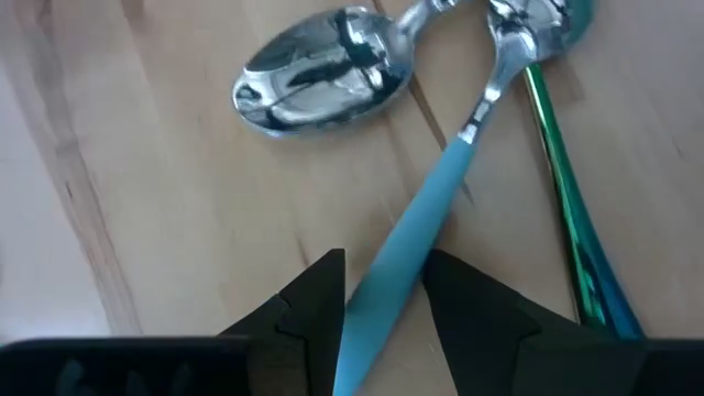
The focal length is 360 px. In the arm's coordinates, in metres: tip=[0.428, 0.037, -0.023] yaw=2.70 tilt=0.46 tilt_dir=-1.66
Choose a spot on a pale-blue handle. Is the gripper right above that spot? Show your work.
Pale-blue handle: pixel (424, 224)
Where the gripper would land: (388, 263)
Offset right in the image ≈ 0.011 m
Offset up in the image ≈ 0.011 m
Image right, in the arm's axes = (cos(yaw), sin(yaw)) = (cos(2.70), sin(2.70)) = (-0.904, 0.427)
Image up, in the arm's axes = (-sin(yaw), cos(yaw)) = (-0.427, -0.904)
Move = offset right · image right + offset up · image up = 0.011 · (-0.904, 0.427) + 0.011 · (-0.427, -0.904) = (-0.015, -0.005) m
Goal = tip + move = (0.428, 0.037) + (-0.015, -0.005) = (0.413, 0.032) m
Distance to move = √((-0.015)² + (-0.005)²) = 0.016 m
Lined up (within 0.02 m)? 0.016 < 0.02, so yes
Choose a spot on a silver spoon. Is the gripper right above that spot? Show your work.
Silver spoon: pixel (325, 72)
Where the gripper would land: (388, 263)
Offset right in the image ≈ -0.014 m
Offset up in the image ≈ 0.053 m
Image right, in the arm's axes = (cos(yaw), sin(yaw)) = (cos(2.70), sin(2.70)) = (-0.904, 0.427)
Image up, in the arm's axes = (-sin(yaw), cos(yaw)) = (-0.427, -0.904)
Move = offset right · image right + offset up · image up = -0.014 · (-0.904, 0.427) + 0.053 · (-0.427, -0.904) = (-0.010, -0.054) m
Goal = tip + move = (0.428, 0.037) + (-0.010, -0.054) = (0.418, -0.017) m
Distance to move = √((-0.010)² + (-0.054)²) = 0.055 m
Lined up (within 0.02 m)? 0.055 ≥ 0.02, so no
